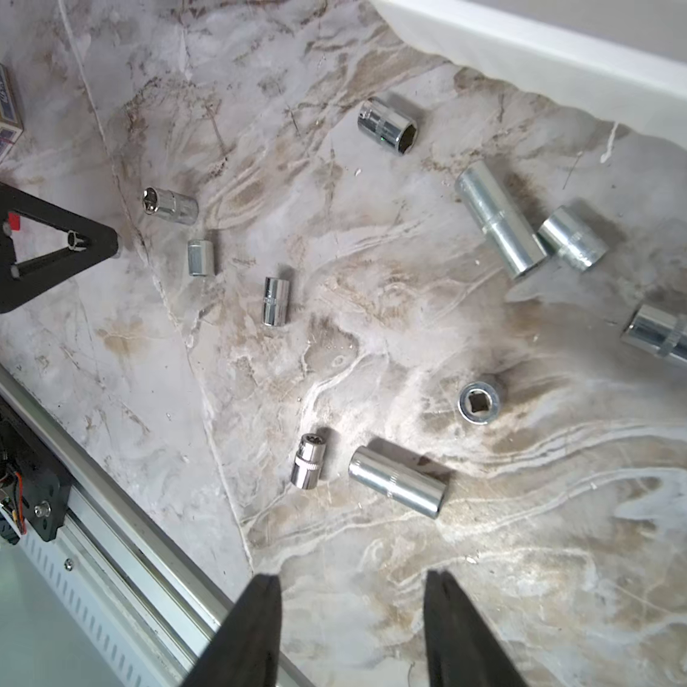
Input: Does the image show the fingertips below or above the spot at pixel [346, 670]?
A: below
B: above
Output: B
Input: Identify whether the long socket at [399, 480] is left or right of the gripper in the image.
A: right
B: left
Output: A
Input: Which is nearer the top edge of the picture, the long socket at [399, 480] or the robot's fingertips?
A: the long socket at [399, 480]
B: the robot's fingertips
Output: A
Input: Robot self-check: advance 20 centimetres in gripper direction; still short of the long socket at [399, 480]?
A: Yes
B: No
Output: B
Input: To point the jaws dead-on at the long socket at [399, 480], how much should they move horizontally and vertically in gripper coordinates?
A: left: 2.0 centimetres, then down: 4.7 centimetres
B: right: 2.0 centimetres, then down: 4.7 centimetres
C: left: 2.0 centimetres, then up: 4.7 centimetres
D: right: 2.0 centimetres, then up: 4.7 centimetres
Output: B
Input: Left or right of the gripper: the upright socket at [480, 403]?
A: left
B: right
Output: B
